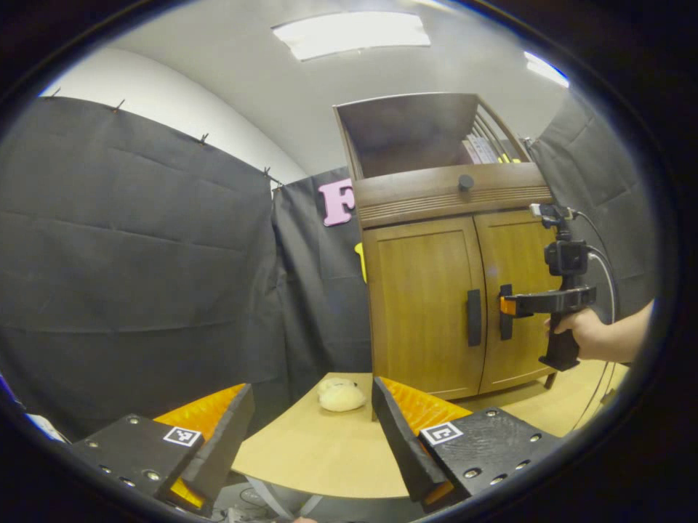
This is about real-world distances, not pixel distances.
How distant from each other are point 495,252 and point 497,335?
0.204 m

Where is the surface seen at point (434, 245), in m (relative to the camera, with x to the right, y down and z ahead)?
(0.191, -0.039, 0.494)

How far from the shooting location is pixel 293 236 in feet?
4.242

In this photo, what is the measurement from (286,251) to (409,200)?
0.925m

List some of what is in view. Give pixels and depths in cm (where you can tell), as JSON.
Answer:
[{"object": "brown wooden double-door shoe cabinet", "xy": [458, 290], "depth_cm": 46.9}, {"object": "pale wooden table", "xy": [313, 450]}]

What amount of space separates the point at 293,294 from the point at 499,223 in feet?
3.604

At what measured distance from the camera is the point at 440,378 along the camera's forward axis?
45.2cm

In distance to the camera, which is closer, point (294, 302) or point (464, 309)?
point (464, 309)

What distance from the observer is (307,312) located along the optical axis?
124.6 centimetres

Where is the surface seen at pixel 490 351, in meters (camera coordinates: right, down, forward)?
(0.329, 0.220, 0.415)

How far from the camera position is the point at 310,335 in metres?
1.234

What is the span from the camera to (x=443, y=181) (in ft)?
1.636

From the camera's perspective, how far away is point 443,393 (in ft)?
1.452

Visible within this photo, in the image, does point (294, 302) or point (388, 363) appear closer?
point (388, 363)

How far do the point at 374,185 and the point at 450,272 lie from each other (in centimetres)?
29.3

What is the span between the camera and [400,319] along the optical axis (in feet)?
1.626

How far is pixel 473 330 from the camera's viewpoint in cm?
43.6

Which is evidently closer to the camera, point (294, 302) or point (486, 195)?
point (486, 195)
